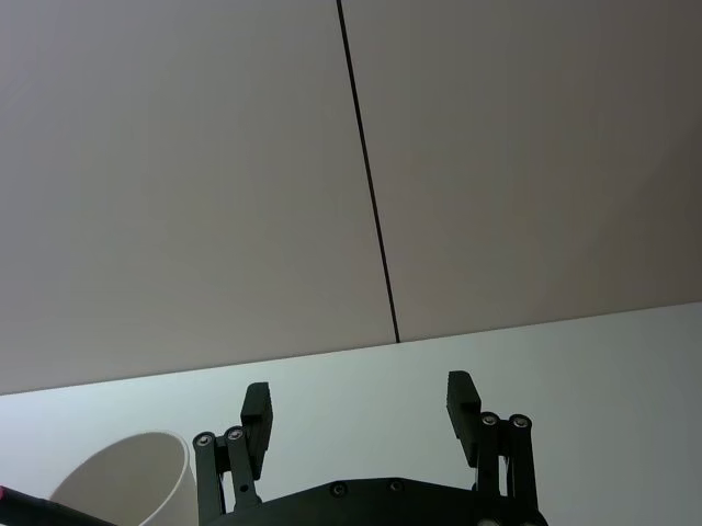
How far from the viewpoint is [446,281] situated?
50.3 centimetres

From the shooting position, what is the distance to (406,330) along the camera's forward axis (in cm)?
53.6

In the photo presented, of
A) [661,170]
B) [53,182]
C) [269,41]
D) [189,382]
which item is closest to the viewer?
[269,41]

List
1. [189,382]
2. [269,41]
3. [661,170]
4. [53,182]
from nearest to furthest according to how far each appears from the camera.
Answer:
[269,41] < [661,170] < [53,182] < [189,382]

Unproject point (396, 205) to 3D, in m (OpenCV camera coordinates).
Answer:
(0.052, -0.063, 0.467)

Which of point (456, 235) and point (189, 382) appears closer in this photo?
point (456, 235)

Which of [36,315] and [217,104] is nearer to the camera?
[217,104]

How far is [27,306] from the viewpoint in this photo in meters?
0.543

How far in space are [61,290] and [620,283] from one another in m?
0.670

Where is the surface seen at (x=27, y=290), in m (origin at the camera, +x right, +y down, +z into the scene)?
(-0.399, 0.034, 0.533)

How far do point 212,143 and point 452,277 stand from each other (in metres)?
0.302

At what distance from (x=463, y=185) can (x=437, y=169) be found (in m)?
0.034

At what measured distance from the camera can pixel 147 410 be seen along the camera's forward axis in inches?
20.24

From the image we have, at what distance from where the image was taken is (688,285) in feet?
1.610

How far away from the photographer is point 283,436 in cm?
44.1

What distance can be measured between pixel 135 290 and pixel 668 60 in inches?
24.05

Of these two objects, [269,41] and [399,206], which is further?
[399,206]

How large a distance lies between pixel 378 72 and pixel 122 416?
484mm

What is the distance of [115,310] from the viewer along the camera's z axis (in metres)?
0.541

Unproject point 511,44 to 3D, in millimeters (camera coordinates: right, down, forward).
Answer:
(150, -201, 393)

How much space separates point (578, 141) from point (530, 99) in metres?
0.067

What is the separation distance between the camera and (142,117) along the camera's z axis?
0.438m

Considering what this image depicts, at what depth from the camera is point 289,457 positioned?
0.416m
